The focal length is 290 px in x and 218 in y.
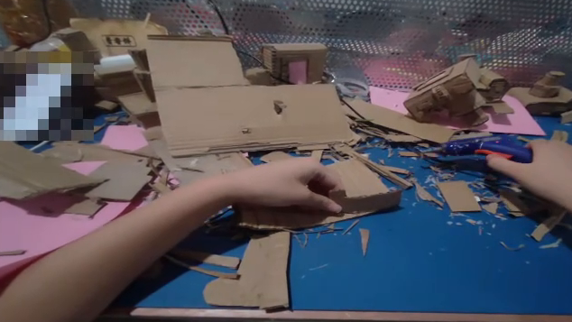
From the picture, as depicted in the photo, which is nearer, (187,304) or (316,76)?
(187,304)

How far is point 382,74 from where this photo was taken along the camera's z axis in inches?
30.06

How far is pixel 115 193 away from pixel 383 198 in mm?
279

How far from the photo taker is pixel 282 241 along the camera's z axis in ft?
0.869

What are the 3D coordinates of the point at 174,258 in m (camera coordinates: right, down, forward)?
(-0.098, 0.116, 0.264)

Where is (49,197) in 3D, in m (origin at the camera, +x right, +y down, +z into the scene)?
(-0.239, 0.053, 0.334)

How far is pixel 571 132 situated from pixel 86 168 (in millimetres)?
762

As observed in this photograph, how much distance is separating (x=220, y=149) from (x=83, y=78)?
13.20 inches

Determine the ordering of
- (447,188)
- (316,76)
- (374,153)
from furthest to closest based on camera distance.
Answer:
(316,76), (374,153), (447,188)

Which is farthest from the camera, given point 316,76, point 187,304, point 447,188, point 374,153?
point 316,76

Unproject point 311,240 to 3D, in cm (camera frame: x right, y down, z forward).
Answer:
(2.6, 10.4, 27.1)

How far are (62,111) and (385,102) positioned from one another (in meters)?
0.550

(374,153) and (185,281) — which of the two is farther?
(374,153)

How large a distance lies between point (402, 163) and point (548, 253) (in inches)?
8.46

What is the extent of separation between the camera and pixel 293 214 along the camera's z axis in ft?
0.970

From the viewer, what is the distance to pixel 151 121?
46.3 cm

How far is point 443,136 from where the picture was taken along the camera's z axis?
0.440 metres

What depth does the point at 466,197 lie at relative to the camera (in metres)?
0.311

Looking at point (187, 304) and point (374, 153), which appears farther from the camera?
point (374, 153)

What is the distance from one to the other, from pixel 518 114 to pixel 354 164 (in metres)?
0.401

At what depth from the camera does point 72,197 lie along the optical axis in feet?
1.085

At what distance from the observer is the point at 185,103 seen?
404mm

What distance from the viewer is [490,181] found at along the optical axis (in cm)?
34.3
